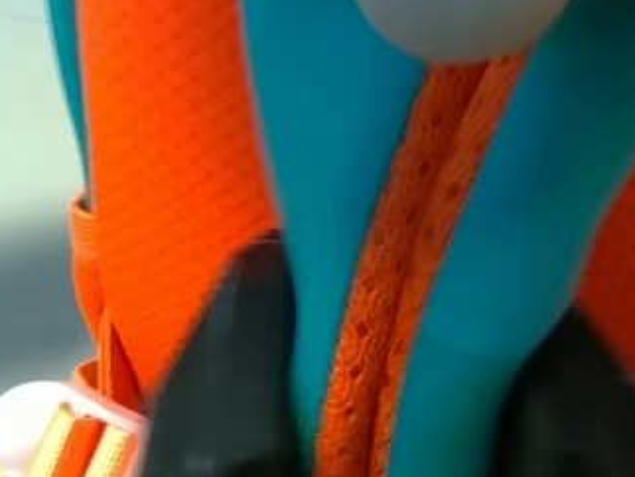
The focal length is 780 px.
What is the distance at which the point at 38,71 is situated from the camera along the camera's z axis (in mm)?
468

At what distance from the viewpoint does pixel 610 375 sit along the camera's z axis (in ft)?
0.296

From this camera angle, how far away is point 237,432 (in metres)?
0.083

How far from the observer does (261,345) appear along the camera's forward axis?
0.308 ft

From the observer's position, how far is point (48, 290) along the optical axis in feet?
1.041

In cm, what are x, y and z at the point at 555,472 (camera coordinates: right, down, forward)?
(2.5, 2.5, 8.3)

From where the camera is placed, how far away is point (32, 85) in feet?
1.490

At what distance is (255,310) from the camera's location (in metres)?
0.099

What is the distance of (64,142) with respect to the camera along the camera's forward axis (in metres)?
0.403

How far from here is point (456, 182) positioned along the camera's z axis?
76mm
